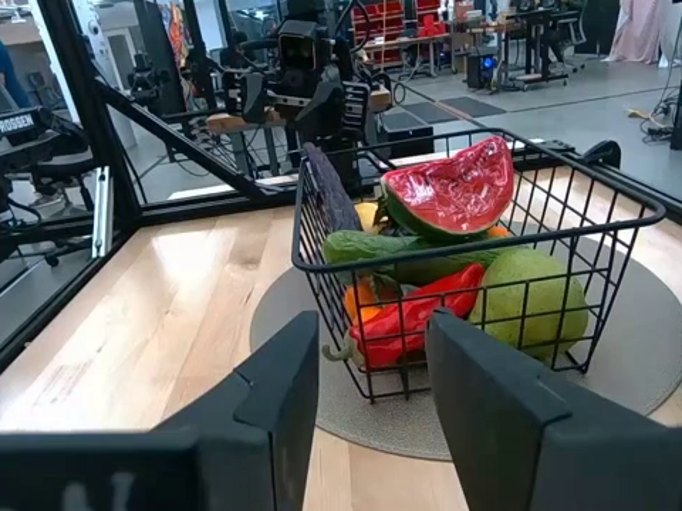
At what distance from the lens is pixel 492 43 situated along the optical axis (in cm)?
530.8

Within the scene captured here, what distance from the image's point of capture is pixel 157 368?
0.411 m

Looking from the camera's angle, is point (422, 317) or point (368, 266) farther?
point (422, 317)

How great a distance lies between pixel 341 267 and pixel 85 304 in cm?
41.3

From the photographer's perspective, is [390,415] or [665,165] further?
[665,165]

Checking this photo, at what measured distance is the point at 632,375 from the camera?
328 millimetres

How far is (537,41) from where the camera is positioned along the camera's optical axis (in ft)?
17.354

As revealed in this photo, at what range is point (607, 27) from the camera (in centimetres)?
529.0

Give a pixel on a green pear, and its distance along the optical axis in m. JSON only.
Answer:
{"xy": [530, 297], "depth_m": 0.318}

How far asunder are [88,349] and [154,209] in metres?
0.382

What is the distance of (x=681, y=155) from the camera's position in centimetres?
305.1

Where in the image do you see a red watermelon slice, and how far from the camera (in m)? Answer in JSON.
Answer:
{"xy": [453, 185], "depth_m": 0.383}

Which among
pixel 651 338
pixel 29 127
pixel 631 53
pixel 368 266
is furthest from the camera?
pixel 631 53

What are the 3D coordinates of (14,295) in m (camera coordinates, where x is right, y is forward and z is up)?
(-0.415, 0.580, -0.052)

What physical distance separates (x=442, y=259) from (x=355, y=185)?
39.4 cm

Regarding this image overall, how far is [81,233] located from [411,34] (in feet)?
15.377

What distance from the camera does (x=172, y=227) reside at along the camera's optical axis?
0.741 meters

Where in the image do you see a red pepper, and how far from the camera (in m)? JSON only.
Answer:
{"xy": [417, 315], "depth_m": 0.334}

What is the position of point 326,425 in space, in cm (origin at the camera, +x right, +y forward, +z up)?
(-1.1, 32.2, -11.8)

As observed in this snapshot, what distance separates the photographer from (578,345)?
1.175 ft
